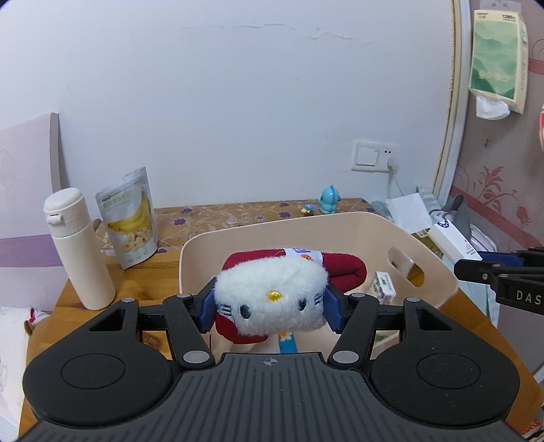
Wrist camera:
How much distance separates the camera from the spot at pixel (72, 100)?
0.413 m
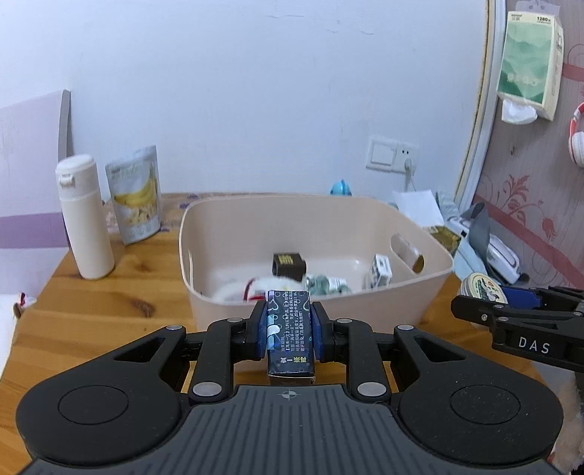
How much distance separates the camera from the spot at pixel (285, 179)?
0.707 m
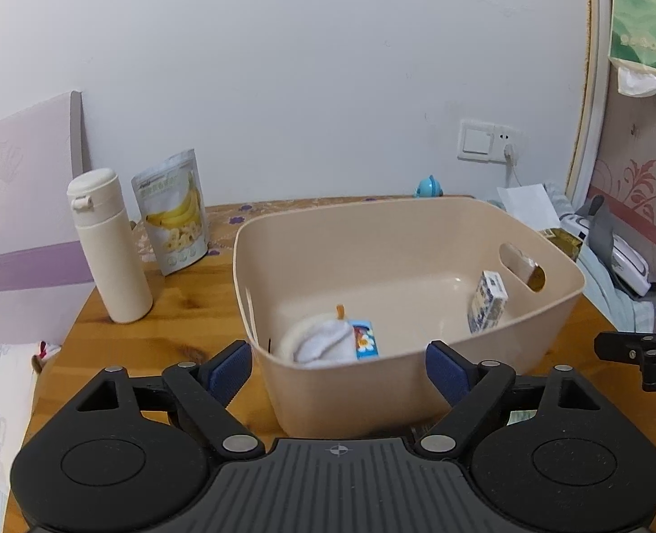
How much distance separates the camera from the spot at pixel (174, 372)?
0.091 m
